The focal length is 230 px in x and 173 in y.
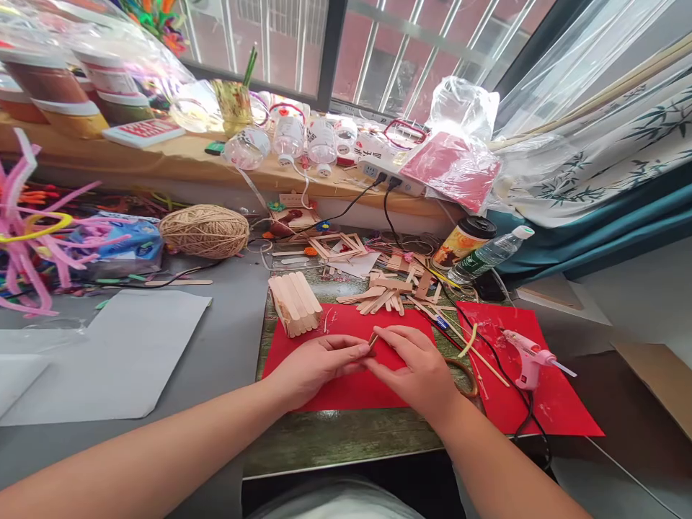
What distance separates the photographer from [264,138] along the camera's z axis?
46.5cm

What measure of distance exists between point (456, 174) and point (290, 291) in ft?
1.711

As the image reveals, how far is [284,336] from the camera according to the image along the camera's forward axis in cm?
38.1

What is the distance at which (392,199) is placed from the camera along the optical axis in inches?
20.05

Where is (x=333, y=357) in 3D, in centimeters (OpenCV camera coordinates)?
(-1.5, 16.6, 28.9)

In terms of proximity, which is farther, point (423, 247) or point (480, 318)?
point (423, 247)

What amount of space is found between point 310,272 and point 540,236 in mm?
621

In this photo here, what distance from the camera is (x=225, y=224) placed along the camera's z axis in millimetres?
407

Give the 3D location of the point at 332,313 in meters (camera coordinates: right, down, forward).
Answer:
(-0.023, 0.136, 0.427)

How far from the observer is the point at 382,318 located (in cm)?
44.0

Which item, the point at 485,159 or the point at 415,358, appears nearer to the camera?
the point at 415,358

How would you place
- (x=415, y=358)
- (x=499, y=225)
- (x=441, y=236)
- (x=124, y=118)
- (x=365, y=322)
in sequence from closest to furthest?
(x=415, y=358) < (x=365, y=322) < (x=124, y=118) < (x=499, y=225) < (x=441, y=236)

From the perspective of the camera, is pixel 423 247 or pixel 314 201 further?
pixel 423 247

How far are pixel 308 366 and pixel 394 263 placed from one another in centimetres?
35.1

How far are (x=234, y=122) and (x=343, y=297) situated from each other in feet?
1.741

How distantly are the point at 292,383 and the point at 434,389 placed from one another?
163 millimetres

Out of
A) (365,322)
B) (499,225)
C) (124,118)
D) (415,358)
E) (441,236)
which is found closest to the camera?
(415,358)

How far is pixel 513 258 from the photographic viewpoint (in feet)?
1.993

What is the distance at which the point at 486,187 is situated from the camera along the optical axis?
0.527 meters

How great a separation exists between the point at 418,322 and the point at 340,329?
16.0cm

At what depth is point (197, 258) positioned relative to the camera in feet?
1.550

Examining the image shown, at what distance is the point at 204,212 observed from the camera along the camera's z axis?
0.401m

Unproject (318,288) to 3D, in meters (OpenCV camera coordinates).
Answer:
(-0.053, 0.079, 0.468)
